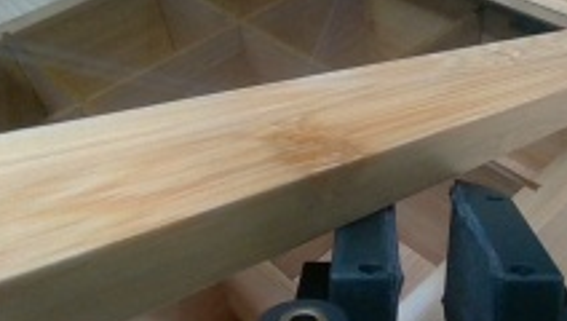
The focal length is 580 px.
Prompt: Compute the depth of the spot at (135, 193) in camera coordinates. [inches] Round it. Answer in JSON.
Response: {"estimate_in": 3}

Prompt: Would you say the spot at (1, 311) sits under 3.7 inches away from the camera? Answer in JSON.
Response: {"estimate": true}

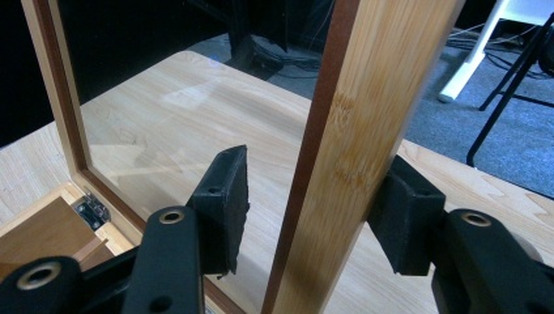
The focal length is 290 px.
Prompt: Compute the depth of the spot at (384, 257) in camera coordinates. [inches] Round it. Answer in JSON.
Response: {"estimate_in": 10}

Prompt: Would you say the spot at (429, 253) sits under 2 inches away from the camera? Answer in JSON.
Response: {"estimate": false}

